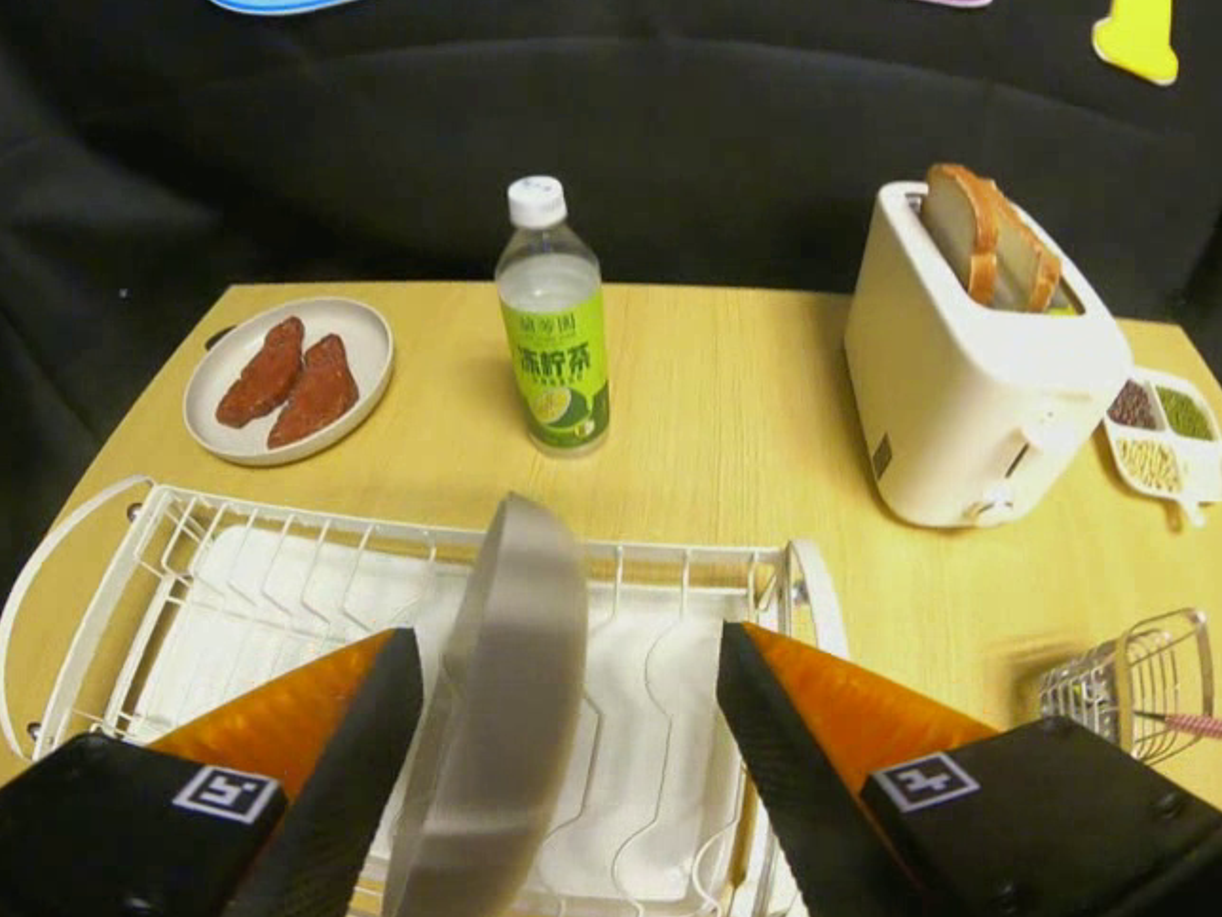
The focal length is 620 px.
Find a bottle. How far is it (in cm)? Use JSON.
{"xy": [553, 318], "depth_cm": 33.1}
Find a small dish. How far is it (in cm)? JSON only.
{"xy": [293, 380], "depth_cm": 48.3}
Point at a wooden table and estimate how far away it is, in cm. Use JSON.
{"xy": [748, 441], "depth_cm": 42.8}
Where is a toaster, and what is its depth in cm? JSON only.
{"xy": [980, 376], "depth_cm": 25.7}
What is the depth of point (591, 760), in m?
0.266
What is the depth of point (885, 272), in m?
0.369
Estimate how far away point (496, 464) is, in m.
0.431
